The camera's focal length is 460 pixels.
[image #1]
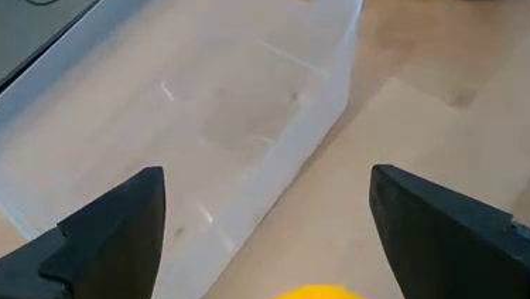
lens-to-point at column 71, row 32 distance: 25.0 centimeters
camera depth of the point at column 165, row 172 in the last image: 28.9 centimeters
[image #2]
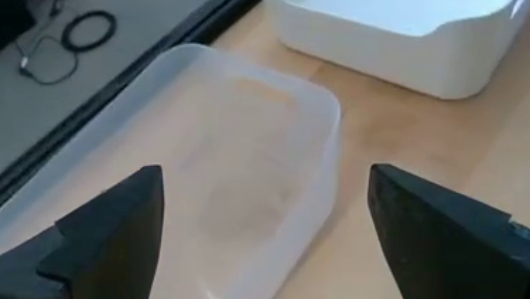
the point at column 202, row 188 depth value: 33.6 centimeters
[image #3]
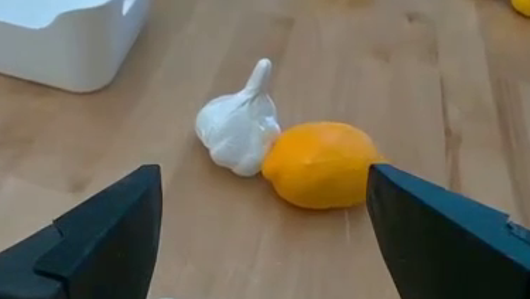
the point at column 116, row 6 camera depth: 28.7 centimeters
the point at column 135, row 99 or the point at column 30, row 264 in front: the point at column 30, row 264
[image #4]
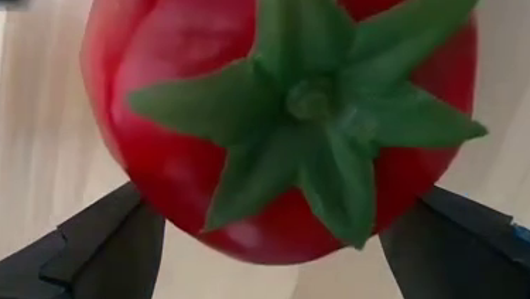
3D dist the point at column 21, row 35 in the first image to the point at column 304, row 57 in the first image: 173.5 centimeters
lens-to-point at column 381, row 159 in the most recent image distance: 7.1 centimeters
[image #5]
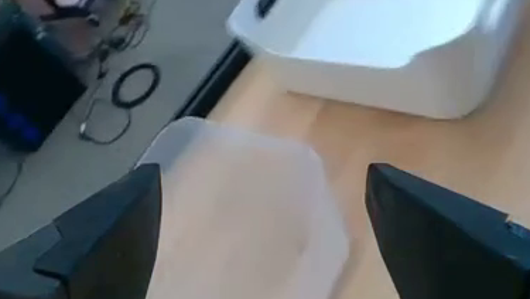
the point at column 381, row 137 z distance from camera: 34.7 centimeters
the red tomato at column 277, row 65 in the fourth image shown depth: 6.1 centimeters
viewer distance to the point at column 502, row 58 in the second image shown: 34.8 centimeters
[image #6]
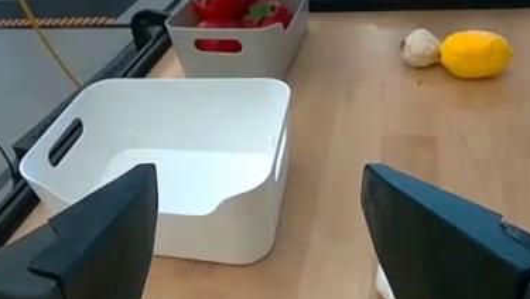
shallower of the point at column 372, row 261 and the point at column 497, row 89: the point at column 372, row 261
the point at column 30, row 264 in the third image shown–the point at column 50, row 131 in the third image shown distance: 26.6 centimeters
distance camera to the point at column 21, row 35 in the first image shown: 169.1 centimeters
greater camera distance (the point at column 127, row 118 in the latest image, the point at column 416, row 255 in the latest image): the point at column 127, row 118 in the latest image
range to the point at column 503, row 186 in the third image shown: 35.3 centimeters
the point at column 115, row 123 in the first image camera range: 31.6 centimeters
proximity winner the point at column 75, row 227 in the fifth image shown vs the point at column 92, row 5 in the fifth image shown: the point at column 75, row 227 in the fifth image shown
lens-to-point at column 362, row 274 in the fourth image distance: 14.9 centimeters
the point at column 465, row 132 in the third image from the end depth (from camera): 6.4 centimeters
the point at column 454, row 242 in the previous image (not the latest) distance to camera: 7.9 centimeters
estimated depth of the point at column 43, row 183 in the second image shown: 27.2 centimeters
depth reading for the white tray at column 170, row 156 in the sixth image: 44.8 centimeters
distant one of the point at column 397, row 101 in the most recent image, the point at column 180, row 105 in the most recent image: the point at column 397, row 101 in the most recent image
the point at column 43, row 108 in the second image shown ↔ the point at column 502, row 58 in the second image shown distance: 177.7 centimeters
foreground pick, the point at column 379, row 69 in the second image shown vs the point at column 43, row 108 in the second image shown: the point at column 379, row 69 in the second image shown
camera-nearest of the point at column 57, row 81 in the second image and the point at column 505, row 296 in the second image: the point at column 505, row 296 in the second image
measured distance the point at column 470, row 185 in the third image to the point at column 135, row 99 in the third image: 25.1 centimeters
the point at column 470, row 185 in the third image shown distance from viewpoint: 34.7 centimeters
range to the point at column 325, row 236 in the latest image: 35.9 centimeters
